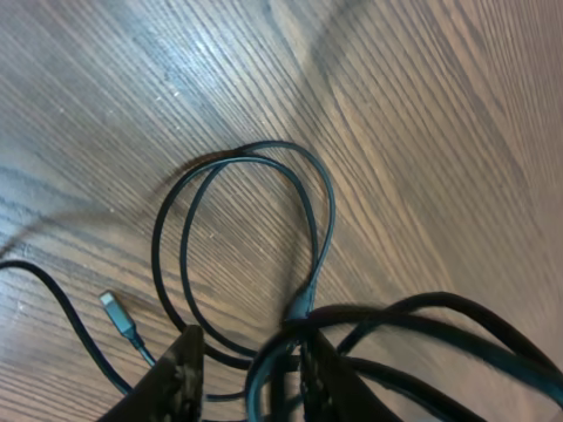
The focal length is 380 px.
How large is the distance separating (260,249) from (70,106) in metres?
0.159

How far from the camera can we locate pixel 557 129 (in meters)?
0.391

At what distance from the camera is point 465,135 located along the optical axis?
0.337m

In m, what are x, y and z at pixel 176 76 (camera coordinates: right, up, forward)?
(-0.060, 0.077, 0.215)

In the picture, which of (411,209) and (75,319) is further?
(411,209)

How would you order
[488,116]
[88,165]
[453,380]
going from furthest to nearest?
[453,380] > [488,116] > [88,165]

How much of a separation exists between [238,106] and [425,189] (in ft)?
0.625

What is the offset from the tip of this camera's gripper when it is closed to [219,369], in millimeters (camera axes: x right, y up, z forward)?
(-46, -101, 225)

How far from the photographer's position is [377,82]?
27.6 centimetres

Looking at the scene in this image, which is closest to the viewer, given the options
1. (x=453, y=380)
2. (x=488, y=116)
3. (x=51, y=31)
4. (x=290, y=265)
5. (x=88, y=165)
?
(x=51, y=31)

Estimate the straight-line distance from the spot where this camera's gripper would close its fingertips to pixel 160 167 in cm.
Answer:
16.4

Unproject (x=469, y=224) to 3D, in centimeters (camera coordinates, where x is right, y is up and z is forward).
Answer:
(18.7, -1.3, 39.0)

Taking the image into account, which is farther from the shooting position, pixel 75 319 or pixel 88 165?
pixel 75 319

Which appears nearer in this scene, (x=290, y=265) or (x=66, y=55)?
(x=66, y=55)

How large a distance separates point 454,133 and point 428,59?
73 millimetres

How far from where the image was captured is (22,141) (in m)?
0.192

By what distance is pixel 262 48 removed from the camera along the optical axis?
0.755 ft

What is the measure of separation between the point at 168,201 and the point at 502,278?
1.331 ft

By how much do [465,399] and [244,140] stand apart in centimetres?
51.6

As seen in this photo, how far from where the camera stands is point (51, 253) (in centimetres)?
22.2

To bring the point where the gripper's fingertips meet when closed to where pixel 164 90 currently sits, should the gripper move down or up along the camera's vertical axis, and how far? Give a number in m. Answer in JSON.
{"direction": "up", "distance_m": 0.103}

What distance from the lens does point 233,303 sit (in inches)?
11.75

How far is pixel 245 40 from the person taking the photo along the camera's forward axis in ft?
0.735

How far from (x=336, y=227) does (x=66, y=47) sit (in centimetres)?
22.2

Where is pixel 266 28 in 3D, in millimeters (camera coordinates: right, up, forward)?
(-9, 109, 227)

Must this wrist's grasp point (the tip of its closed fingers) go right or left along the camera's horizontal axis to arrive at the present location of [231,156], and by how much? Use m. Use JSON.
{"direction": "left", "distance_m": 0.026}

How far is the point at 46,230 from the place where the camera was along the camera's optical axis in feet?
0.706
